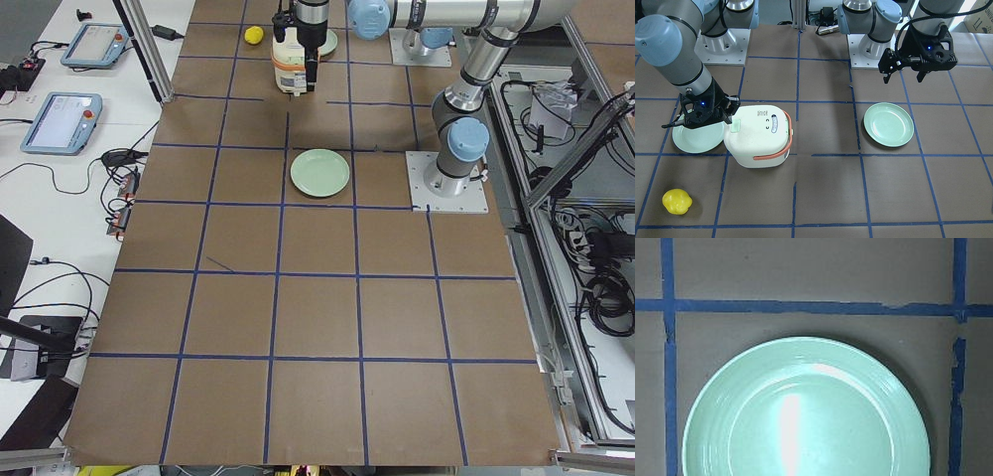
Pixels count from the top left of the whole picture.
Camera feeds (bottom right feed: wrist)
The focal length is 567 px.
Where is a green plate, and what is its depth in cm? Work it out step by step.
Location: (808, 454)
Edge pixels: (682, 458), (930, 458)
Size in the image = 930 - 682 = 248 px
Physical size ≈ 20.7 cm
Depth = focal length × physical size / size in the image = 567 × 20.7 / 248 = 47.3 cm
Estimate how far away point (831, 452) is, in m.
0.480
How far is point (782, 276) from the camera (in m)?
0.467
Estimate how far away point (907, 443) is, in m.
0.472
